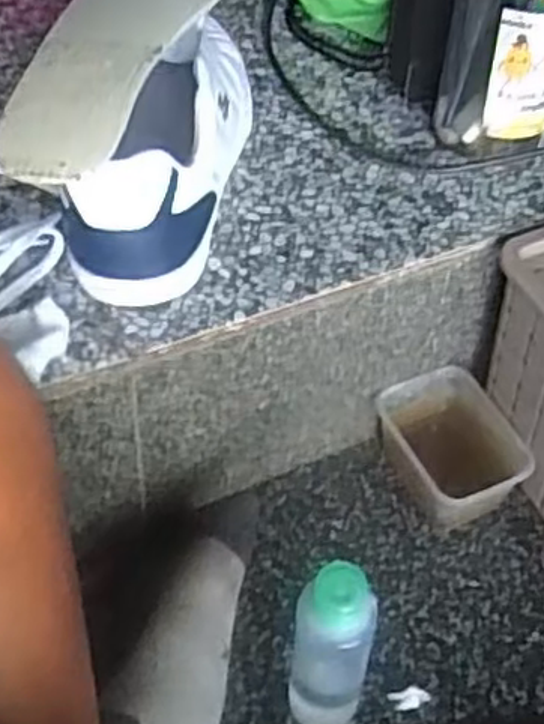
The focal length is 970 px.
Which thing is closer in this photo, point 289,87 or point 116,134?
point 116,134

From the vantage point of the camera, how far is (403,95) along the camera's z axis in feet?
2.360

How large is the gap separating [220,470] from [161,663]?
158mm

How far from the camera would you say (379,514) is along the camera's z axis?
2.296 feet

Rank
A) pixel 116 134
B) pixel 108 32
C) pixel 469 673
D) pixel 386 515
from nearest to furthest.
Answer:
pixel 116 134 → pixel 108 32 → pixel 469 673 → pixel 386 515

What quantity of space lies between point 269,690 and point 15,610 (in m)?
0.230

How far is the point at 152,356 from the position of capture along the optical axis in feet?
1.845

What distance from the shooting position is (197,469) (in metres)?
0.667

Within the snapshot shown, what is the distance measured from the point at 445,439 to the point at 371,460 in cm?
5.9

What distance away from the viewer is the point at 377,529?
0.692 meters

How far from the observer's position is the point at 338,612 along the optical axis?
0.513 metres

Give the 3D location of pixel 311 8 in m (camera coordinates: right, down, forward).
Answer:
(0.033, -0.294, 0.782)

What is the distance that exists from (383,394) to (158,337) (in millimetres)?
204

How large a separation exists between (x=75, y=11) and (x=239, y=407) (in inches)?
10.50

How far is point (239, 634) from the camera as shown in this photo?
0.642 meters

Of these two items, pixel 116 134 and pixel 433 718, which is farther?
pixel 433 718

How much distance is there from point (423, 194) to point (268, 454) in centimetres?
21.3

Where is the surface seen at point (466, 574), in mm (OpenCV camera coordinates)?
(135, 146, 672)

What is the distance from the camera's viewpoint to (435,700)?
0.613 meters

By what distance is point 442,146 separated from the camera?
2.260 feet

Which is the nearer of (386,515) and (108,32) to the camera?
(108,32)

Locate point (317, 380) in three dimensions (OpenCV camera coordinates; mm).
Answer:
(31, 12, 657)

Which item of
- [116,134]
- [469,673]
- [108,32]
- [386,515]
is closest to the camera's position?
[116,134]
